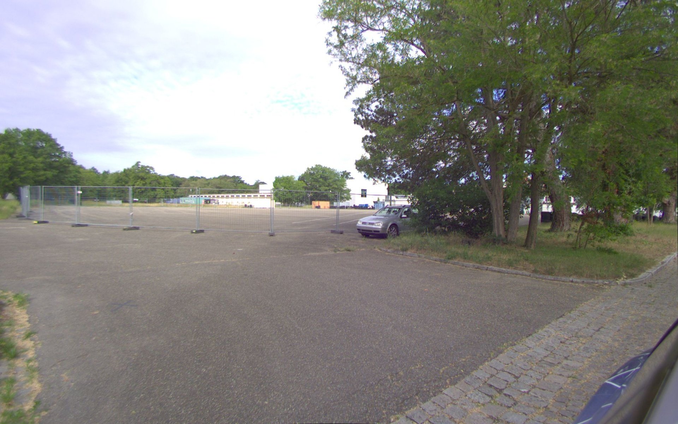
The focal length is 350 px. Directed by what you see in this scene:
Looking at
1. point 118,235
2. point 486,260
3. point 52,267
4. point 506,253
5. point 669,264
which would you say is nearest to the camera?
point 52,267

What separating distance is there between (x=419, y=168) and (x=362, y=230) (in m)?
7.20

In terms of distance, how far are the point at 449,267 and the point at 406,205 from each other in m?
7.70

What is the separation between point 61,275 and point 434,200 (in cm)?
1123

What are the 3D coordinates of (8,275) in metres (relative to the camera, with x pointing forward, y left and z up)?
(6.68, 6.21, -1.24)

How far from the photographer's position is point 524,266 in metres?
8.36

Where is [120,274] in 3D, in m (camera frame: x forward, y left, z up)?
(6.90, 4.22, -1.26)

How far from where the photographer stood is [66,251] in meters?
9.82

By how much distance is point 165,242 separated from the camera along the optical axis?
474 inches

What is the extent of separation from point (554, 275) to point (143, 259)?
9.63 meters

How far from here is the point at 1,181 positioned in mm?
55575

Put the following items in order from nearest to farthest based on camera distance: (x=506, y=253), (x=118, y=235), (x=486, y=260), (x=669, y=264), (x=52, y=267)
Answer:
(x=52, y=267) → (x=486, y=260) → (x=506, y=253) → (x=669, y=264) → (x=118, y=235)

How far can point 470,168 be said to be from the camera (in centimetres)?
1472

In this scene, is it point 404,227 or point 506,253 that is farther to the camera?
point 404,227

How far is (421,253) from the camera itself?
10.3 metres

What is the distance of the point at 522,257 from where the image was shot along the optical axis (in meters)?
8.92

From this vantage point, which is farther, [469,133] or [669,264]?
[469,133]

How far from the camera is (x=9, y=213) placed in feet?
86.1

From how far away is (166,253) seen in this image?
32.2 ft

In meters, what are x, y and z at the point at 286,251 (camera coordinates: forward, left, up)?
(10.81, 1.49, -1.29)

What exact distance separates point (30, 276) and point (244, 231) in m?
10.3

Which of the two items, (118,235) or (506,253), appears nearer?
(506,253)

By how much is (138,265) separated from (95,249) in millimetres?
3466
